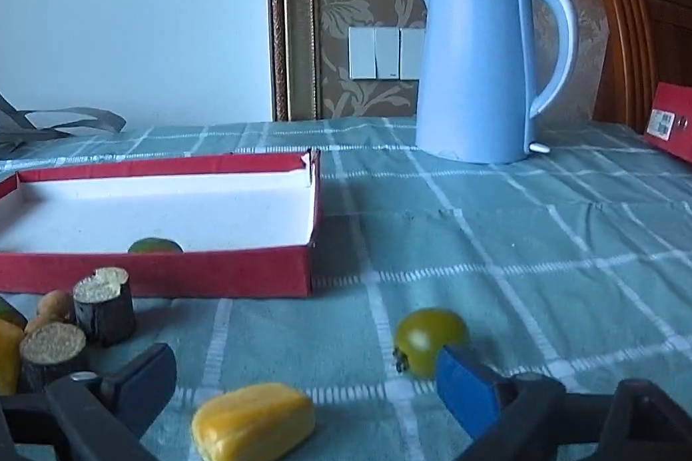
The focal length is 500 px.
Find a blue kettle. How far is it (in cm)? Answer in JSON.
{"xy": [477, 99], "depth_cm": 53.0}
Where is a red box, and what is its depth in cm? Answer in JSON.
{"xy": [244, 216], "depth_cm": 40.3}
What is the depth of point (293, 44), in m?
0.779
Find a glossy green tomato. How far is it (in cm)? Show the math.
Location: (425, 330)
Opposite edges: (397, 370), (452, 311)
Size in the image = √((452 - 397)² + (370 - 311)²) = 81 px
Physical size ≈ 3.8 cm
Distance = focal length · physical size / size in the image = 500 · 3.8 / 81 = 23.5 cm
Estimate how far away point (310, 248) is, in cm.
28.5
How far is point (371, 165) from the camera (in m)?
0.537
